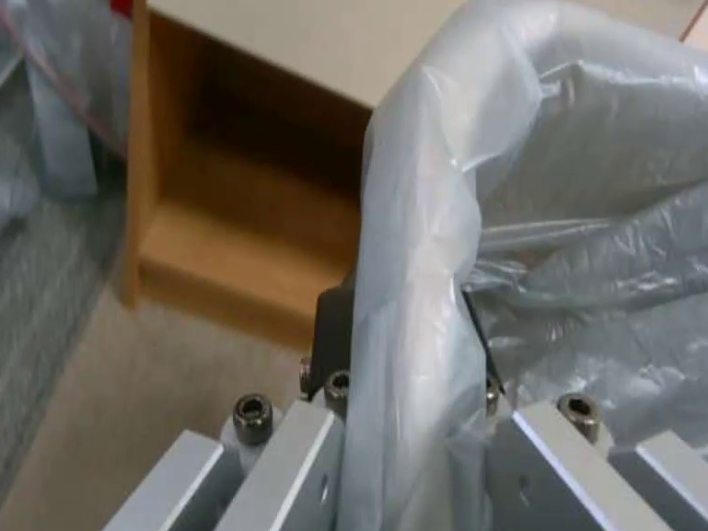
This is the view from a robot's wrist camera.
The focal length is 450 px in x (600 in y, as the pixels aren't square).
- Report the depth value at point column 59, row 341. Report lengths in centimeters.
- 45.1 centimeters
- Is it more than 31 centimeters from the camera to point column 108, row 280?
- yes
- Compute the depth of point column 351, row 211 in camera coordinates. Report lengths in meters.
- 0.632 meters
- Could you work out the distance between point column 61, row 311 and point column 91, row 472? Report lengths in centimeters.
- 14.4 centimeters
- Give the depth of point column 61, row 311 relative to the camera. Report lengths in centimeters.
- 46.8 centimeters
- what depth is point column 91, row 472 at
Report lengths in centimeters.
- 39.9 centimeters
